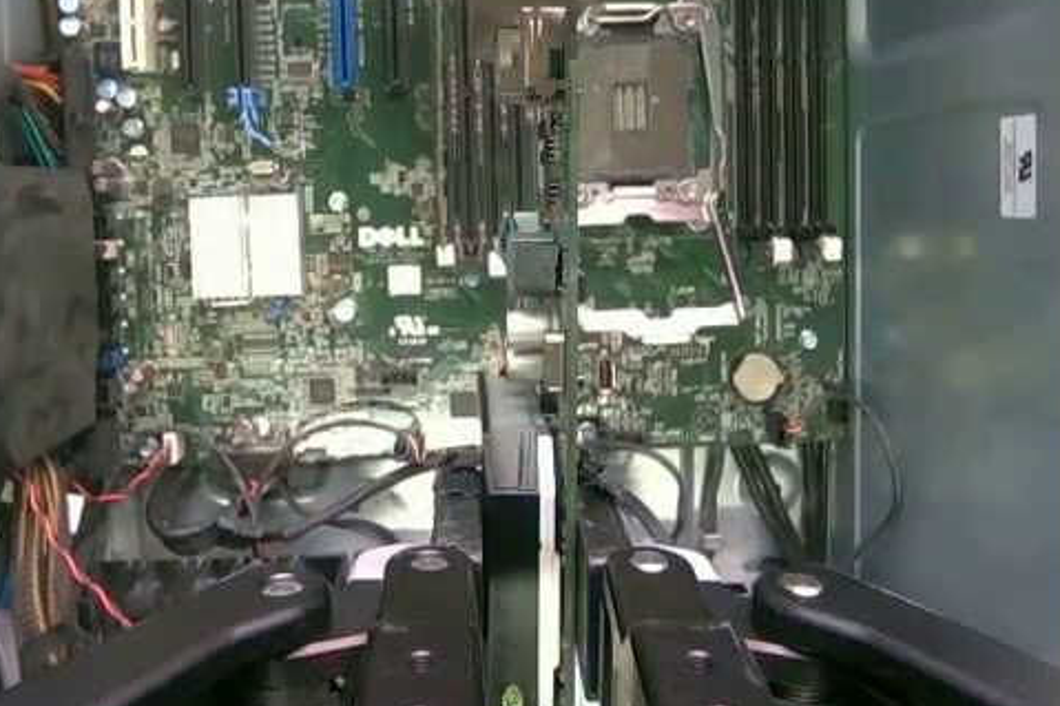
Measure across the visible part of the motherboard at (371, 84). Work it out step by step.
Actual size ≈ 30.5 cm
Edges: (93, 89), (843, 76)
Size in the image = √((843 - 93)² + (89 - 76)²) = 750 px
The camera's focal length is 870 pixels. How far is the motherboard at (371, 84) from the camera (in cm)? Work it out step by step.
Distance = focal length × actual size / size in the image = 870 × 30.5 / 750 = 35.4 cm
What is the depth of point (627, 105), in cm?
35.8
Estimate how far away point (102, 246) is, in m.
0.350
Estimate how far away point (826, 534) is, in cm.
38.3
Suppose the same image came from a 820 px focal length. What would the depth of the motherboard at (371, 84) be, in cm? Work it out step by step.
Distance = focal length × actual size / size in the image = 820 × 30.5 / 750 = 33.3 cm
